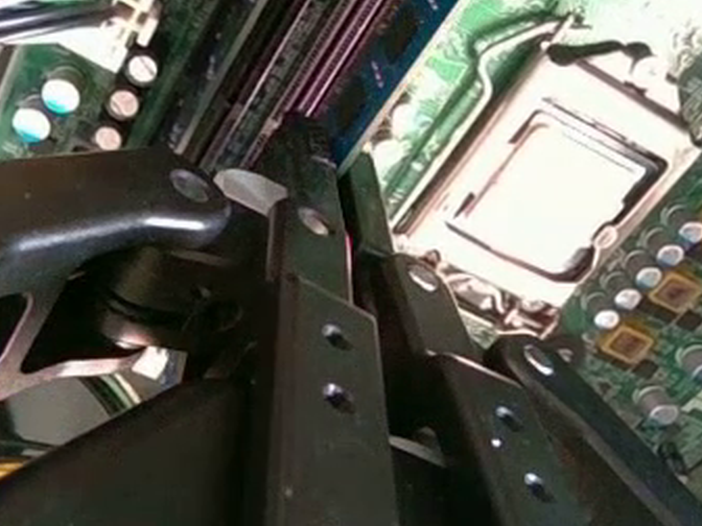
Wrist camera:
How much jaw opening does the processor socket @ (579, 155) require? around 5.5 cm
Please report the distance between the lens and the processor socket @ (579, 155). around 18.2 cm
